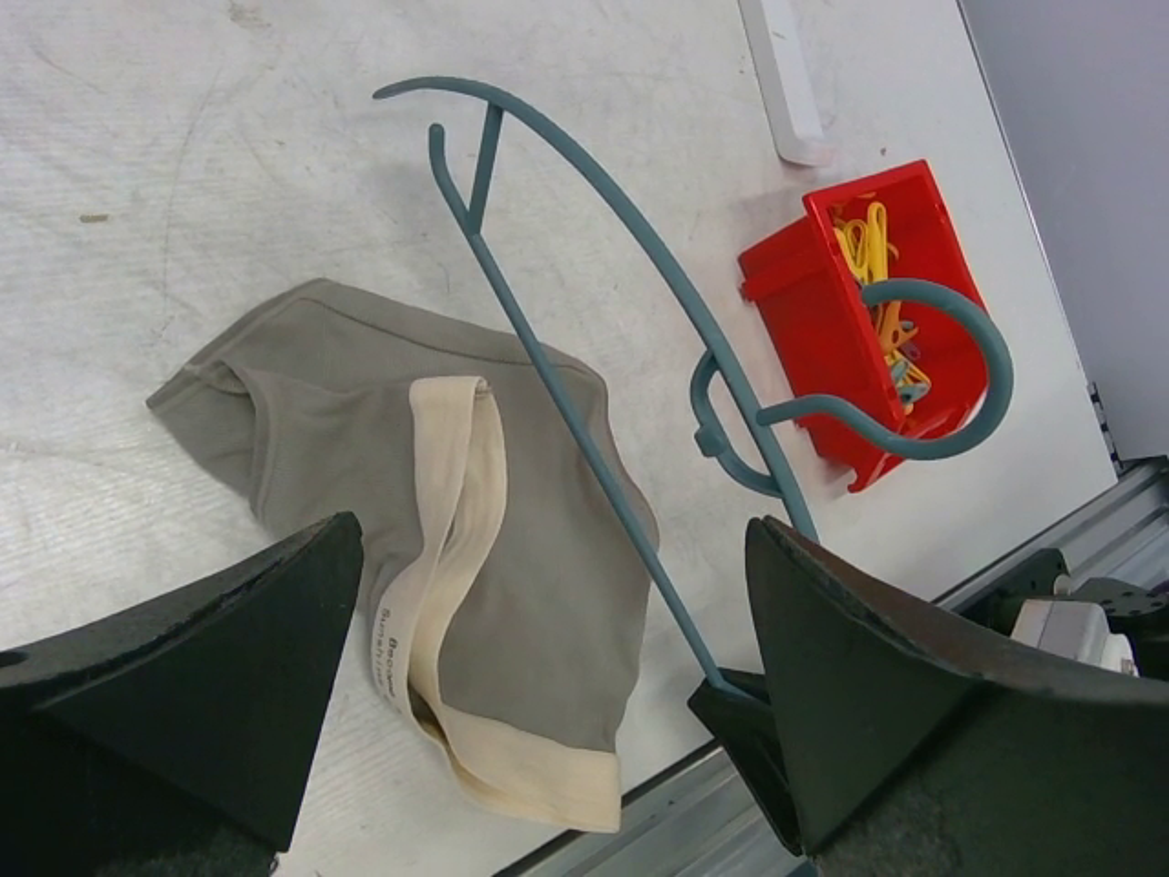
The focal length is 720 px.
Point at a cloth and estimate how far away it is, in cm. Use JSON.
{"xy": [342, 397], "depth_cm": 32.8}
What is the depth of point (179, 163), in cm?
32.7
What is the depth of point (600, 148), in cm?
43.7
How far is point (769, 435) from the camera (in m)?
0.26
